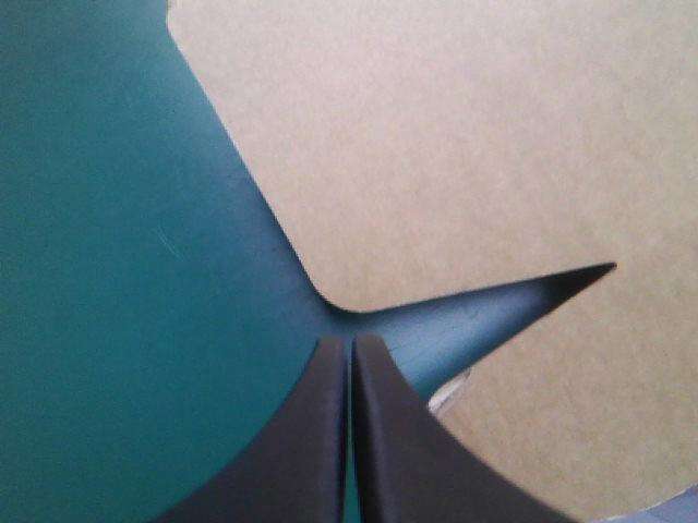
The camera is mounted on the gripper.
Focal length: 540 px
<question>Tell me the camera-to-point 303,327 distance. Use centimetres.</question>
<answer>22.2 centimetres.</answer>
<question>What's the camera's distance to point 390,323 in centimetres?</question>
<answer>22.2 centimetres.</answer>
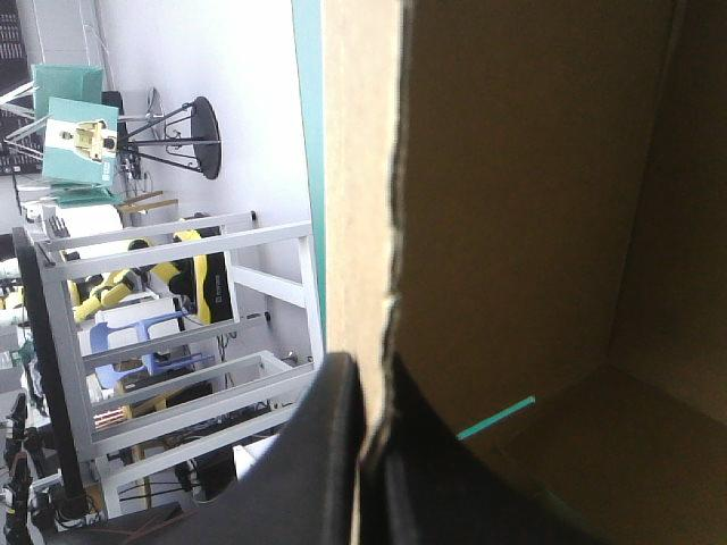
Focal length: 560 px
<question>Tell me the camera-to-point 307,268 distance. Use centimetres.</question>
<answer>230.4 centimetres.</answer>
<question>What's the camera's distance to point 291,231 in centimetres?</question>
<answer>219.4 centimetres.</answer>
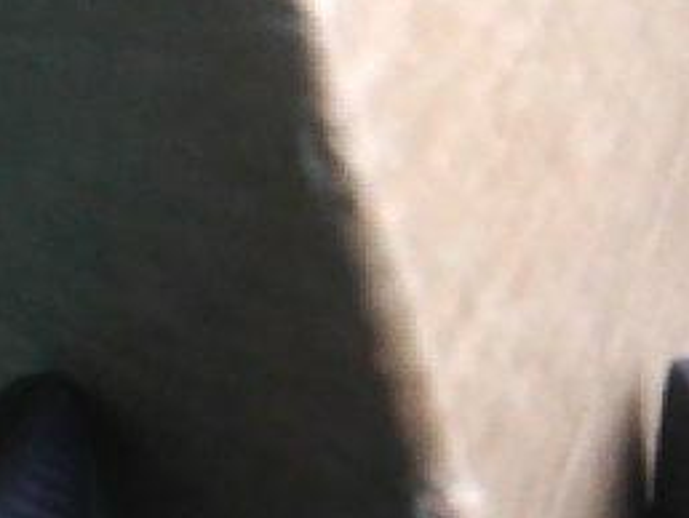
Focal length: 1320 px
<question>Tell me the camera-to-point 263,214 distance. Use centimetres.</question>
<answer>8.6 centimetres.</answer>
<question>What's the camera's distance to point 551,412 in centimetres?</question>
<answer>10.8 centimetres.</answer>
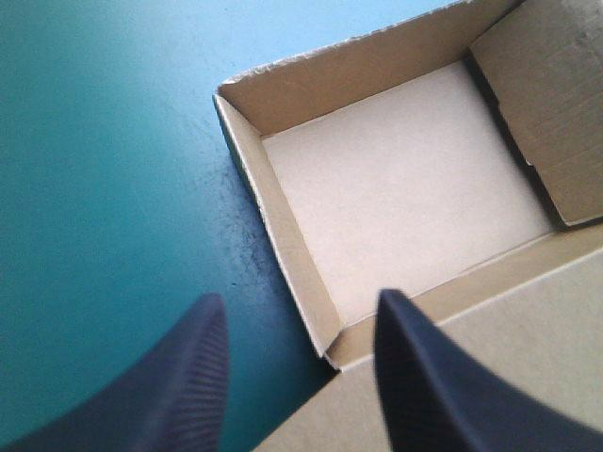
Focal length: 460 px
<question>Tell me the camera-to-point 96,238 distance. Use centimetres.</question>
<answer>37.7 centimetres.</answer>
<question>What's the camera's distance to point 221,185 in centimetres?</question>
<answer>39.3 centimetres.</answer>
